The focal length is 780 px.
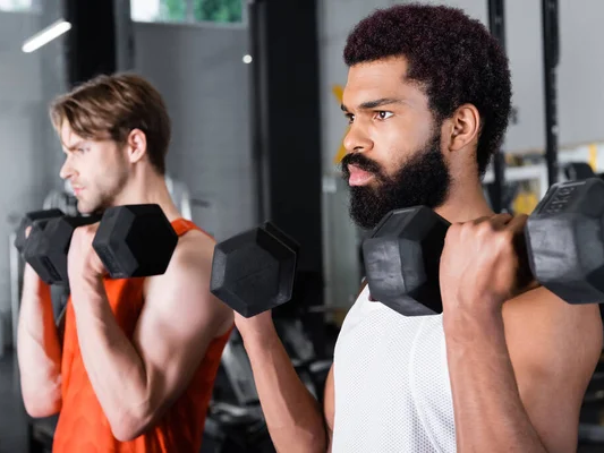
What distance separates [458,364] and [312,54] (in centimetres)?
395

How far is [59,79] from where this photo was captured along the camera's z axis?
406 centimetres

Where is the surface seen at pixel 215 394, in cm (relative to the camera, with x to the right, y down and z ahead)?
(-49, 97, 446)

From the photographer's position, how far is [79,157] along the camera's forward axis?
1.78 metres

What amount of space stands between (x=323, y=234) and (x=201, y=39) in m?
1.37

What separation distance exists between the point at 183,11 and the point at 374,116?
3507 mm

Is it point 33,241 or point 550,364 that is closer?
point 550,364

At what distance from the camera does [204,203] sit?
4493 millimetres

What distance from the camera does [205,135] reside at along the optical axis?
4.58 metres

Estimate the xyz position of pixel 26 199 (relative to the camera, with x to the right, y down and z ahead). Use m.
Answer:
(-1.38, -0.13, 3.89)

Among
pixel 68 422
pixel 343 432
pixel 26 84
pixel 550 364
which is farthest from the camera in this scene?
pixel 26 84

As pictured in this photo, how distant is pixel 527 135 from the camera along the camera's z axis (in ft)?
12.2

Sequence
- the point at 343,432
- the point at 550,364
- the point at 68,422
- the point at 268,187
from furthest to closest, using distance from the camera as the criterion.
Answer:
1. the point at 268,187
2. the point at 68,422
3. the point at 343,432
4. the point at 550,364

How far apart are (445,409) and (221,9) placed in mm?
3960

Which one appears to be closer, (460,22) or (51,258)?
(460,22)

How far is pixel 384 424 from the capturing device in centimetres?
111

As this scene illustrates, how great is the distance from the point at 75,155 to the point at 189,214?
265cm

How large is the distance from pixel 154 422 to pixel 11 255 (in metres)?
2.57

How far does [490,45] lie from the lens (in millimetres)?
1253

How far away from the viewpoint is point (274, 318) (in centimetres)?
470

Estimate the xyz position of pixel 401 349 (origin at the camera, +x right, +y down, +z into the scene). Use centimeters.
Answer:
(14, 18, 112)

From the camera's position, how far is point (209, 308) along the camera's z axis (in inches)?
61.5
